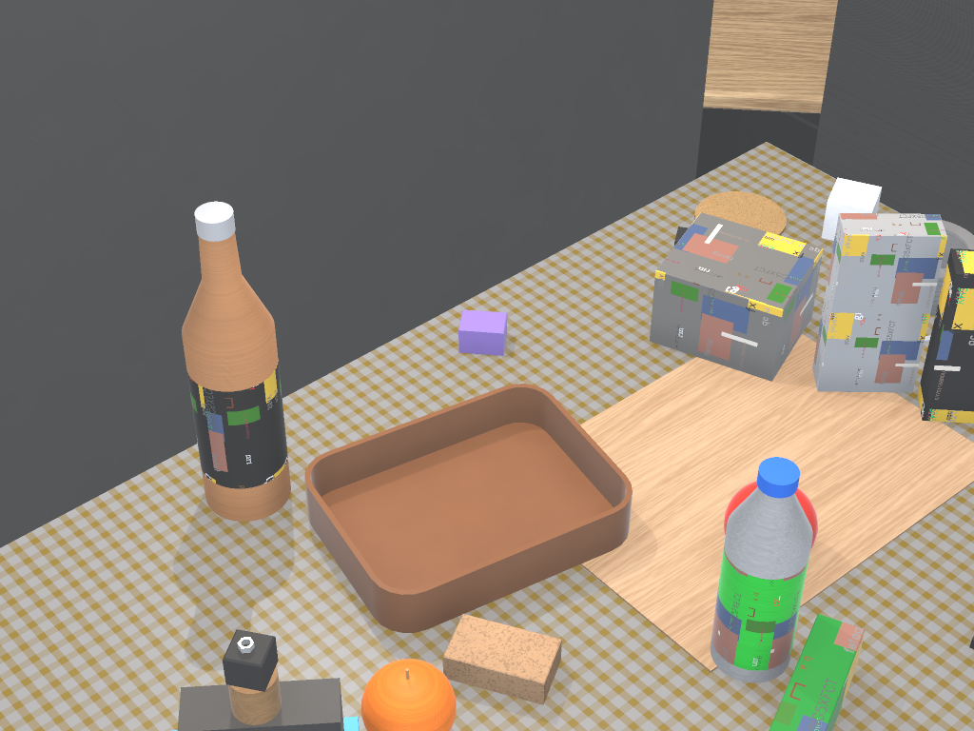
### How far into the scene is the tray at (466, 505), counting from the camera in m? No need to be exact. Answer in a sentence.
The distance from the camera to the tray at (466, 505) is 1.5 meters.

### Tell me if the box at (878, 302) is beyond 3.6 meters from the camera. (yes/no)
no

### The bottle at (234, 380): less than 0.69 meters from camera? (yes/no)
no

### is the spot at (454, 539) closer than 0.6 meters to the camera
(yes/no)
no

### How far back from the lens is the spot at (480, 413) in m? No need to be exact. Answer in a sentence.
The depth at the spot at (480, 413) is 1.5 meters.

